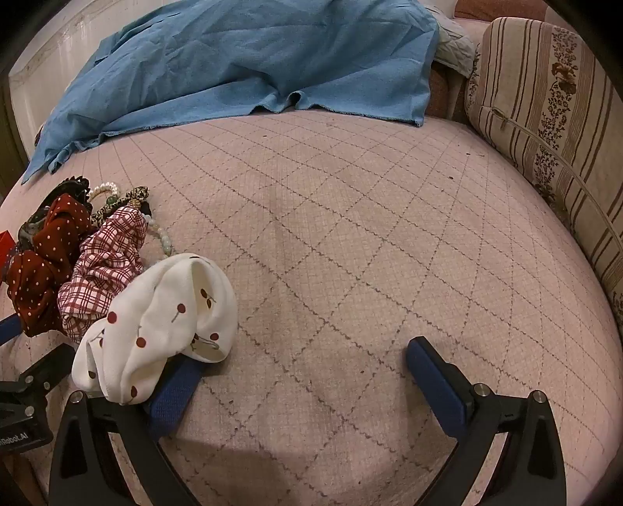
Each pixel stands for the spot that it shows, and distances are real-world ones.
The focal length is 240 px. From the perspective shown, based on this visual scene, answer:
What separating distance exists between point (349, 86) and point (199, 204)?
1.152 feet

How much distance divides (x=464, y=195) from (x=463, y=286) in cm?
11.8

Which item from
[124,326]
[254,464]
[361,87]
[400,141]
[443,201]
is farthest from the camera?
[361,87]

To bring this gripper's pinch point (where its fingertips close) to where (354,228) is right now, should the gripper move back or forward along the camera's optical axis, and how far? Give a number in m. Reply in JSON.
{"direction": "forward", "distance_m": 0.028}

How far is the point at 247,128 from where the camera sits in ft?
0.88

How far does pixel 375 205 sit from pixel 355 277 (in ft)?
0.23

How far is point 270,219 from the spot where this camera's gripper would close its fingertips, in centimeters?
8.2

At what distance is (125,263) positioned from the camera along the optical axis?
0.09m

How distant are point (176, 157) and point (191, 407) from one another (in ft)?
0.85

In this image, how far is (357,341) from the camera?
11.1cm

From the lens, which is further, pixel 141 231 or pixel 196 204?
pixel 196 204

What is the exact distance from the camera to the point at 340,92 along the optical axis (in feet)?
1.10

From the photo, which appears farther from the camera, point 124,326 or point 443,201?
point 443,201

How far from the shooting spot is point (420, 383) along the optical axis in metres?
0.09

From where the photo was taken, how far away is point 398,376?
9.9 centimetres

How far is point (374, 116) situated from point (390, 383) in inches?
14.38

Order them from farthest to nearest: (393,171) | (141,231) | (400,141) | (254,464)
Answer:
(400,141), (393,171), (141,231), (254,464)

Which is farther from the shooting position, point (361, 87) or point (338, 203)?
point (361, 87)

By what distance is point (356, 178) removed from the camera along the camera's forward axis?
195mm

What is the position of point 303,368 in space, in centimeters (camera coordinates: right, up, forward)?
(-0.2, -4.6, 10.3)

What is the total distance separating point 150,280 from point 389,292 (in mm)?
115

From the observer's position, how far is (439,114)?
1.339 feet

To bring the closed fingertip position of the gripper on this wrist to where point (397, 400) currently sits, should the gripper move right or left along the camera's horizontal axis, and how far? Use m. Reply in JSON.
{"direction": "right", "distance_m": 0.040}

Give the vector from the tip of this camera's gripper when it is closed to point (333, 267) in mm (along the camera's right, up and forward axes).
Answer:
(14, 37, 8)

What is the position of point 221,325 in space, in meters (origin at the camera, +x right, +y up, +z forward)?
(-0.032, -0.022, 0.085)

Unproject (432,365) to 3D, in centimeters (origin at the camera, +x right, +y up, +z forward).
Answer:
(4.9, -3.9, 8.0)

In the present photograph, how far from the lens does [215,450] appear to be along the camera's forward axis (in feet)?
0.25
